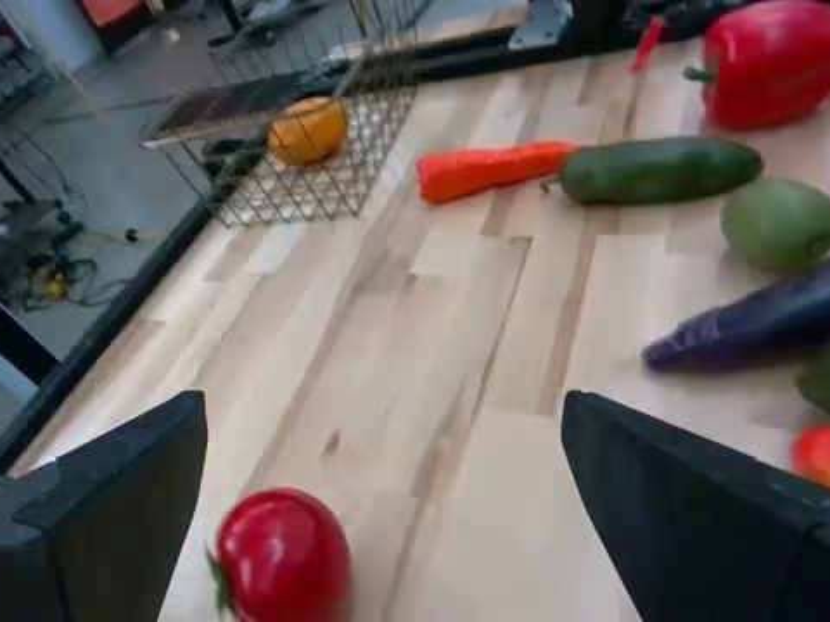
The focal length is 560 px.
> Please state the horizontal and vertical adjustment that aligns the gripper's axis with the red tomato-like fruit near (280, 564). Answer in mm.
left 35mm / down 130mm
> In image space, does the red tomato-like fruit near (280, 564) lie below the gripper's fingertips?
yes
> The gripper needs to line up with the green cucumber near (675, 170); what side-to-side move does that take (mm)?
right 218mm
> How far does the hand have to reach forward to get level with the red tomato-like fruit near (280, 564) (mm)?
96mm
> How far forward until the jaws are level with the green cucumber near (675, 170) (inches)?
11.5in
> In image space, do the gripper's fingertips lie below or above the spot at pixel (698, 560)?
above
